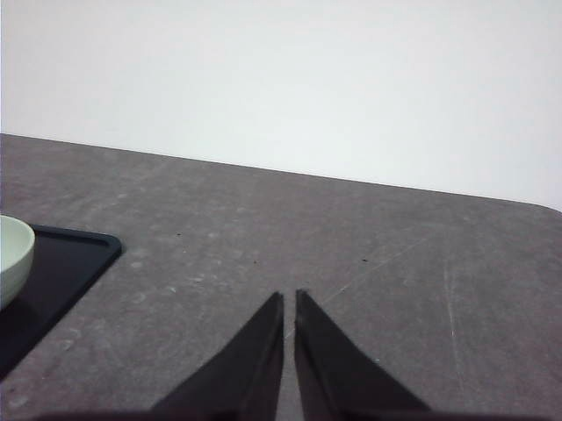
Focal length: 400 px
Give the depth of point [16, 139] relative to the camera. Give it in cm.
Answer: about 73.4 centimetres
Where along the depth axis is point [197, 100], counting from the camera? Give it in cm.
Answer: about 70.9 centimetres
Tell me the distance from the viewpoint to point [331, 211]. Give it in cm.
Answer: about 59.4 centimetres
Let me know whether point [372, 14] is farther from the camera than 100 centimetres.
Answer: no
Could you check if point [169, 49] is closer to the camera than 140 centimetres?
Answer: yes
